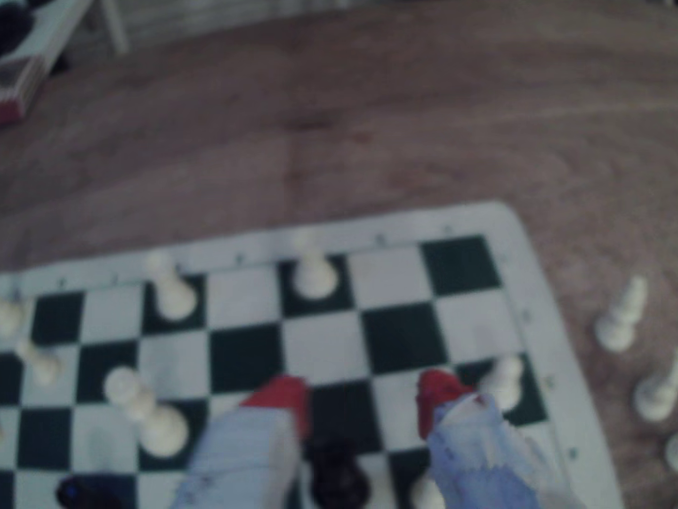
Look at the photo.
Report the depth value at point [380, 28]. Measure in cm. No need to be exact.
46
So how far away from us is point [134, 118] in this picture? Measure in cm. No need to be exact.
41
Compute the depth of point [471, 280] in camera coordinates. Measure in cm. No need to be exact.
29
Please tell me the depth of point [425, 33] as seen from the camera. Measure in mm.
455
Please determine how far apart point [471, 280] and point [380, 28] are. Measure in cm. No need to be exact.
27
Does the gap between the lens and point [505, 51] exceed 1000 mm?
no
